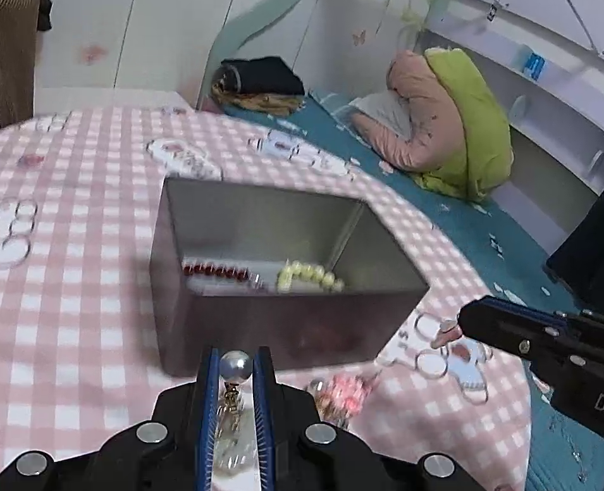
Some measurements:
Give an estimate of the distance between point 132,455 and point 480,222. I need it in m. 1.587
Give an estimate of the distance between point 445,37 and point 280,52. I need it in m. 0.930
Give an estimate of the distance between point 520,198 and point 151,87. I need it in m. 1.726
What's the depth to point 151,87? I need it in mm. 1431
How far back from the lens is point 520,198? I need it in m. 1.643
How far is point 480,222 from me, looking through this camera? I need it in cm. 145.2
